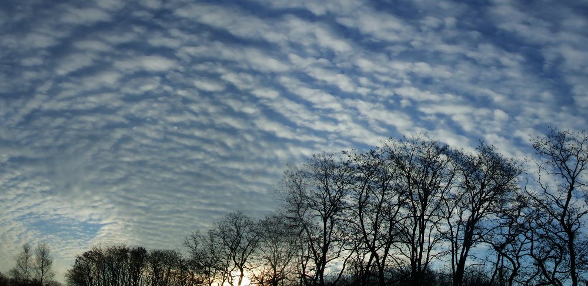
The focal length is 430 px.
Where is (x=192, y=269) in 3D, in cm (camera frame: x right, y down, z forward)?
(-1479, 1840, 6203)

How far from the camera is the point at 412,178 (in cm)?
3212

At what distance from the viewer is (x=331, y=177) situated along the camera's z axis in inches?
1433

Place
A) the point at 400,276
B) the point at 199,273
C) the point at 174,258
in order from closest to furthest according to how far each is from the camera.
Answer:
the point at 400,276 < the point at 199,273 < the point at 174,258

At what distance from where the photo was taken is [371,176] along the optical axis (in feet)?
111

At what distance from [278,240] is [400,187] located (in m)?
16.9

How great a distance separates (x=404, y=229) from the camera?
1218 inches

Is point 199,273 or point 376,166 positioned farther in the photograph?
point 199,273

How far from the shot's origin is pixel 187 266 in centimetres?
7262

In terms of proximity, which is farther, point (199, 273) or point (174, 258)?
point (174, 258)

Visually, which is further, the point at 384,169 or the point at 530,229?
the point at 384,169

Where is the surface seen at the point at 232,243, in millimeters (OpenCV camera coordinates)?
(-7883, 12938, 54562)

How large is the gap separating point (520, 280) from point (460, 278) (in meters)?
5.62

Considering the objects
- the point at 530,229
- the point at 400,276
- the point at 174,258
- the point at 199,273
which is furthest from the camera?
the point at 174,258

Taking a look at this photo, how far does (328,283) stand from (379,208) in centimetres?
1041

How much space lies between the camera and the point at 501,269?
32.4 m

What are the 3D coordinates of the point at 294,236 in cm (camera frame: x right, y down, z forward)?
(8, 861, 3903)

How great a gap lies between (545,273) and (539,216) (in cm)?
401

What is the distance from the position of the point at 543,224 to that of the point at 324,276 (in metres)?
17.5

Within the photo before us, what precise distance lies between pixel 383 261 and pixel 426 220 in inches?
173

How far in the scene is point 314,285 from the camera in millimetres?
34000

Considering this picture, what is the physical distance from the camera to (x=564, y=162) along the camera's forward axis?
27672 mm

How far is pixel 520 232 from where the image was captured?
2858 centimetres
